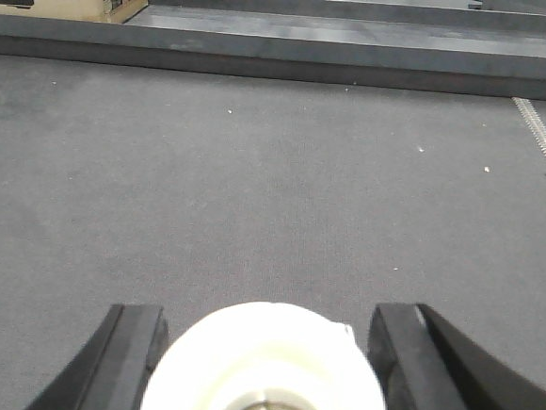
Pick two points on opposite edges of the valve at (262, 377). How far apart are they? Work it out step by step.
True size ≈ 4.3 cm
Endpoints: (151, 377), (376, 377)
Size in the image = 376 - 151 = 225 px
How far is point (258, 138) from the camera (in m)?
0.73
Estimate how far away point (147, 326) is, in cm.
9.9
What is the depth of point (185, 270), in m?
0.54
